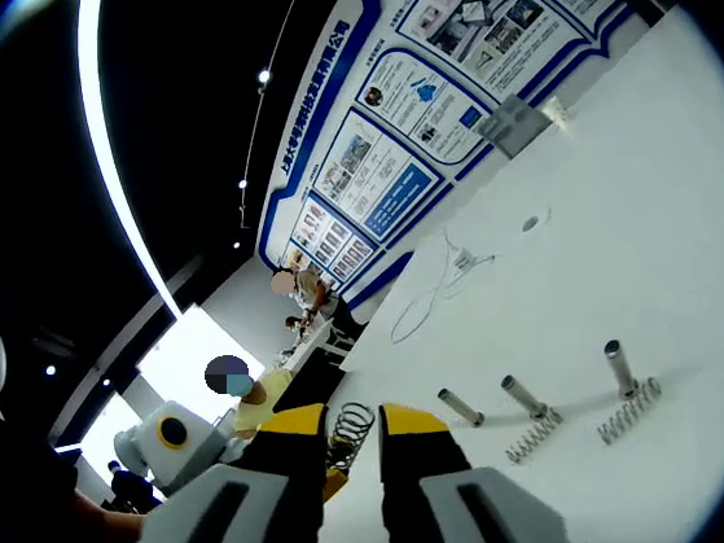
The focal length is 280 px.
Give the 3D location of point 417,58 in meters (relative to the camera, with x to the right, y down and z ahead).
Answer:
(0.439, -1.636, 1.593)

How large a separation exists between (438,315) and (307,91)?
8.580 ft

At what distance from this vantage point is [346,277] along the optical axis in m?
4.055

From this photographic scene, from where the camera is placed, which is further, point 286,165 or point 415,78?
point 286,165

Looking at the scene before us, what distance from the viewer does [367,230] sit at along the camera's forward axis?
317.9cm

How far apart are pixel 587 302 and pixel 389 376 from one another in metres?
0.385

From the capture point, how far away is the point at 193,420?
15.9cm

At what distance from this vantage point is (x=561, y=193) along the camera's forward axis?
1.255ft

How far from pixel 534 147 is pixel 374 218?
2.327 metres

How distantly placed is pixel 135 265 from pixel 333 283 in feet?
9.894

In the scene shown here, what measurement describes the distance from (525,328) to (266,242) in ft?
15.359

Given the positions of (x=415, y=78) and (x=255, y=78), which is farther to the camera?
(x=255, y=78)

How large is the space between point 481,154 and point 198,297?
4737 millimetres

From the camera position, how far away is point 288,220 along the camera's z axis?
380.1cm

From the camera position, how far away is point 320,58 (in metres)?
1.913

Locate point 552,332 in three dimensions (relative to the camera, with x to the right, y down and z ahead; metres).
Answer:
(0.196, 0.061, 0.225)

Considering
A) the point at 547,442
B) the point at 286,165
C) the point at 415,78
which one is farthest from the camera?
the point at 286,165

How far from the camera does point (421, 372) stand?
1.337 ft

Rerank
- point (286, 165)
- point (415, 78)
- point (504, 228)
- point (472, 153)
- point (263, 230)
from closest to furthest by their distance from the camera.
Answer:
point (504, 228)
point (415, 78)
point (472, 153)
point (286, 165)
point (263, 230)

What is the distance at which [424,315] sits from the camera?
59.0 cm

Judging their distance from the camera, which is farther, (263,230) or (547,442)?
(263,230)

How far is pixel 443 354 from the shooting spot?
39.5 cm

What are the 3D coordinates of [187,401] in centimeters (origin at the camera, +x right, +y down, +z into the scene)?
(-280.1, 207.3, 334.9)
